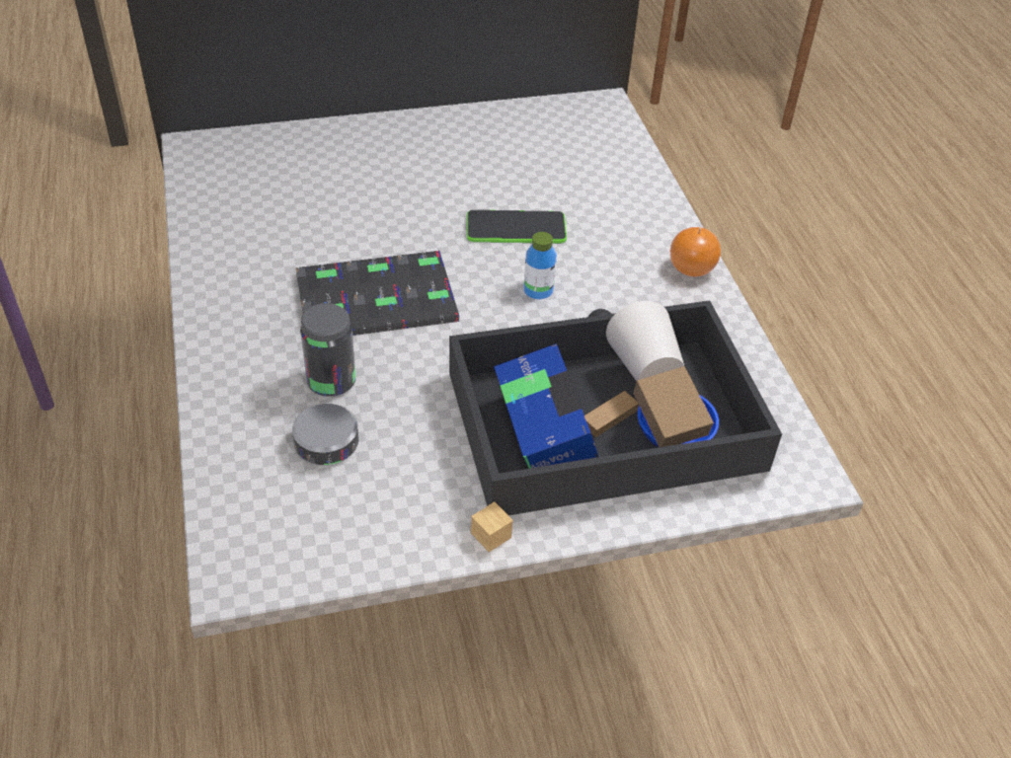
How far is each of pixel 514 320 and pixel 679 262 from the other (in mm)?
274

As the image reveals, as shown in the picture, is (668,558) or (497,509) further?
(668,558)

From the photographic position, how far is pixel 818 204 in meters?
2.945

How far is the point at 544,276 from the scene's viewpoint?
167.5cm

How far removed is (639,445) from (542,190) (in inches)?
22.73

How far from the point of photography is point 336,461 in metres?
1.459

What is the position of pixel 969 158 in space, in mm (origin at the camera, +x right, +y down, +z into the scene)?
(1288, -613, 3122)

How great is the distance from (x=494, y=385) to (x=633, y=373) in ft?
0.651

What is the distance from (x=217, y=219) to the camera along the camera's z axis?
1810 millimetres

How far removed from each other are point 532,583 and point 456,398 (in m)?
0.655

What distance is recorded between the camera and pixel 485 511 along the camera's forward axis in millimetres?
1377

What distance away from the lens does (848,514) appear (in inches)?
57.83

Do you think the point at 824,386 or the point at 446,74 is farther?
the point at 824,386

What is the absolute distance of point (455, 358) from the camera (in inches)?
59.43

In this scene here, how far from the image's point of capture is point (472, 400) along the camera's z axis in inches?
57.20

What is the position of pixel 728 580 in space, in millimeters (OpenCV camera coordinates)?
(419, 380, 2112)

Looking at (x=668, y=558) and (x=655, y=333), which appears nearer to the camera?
(x=655, y=333)
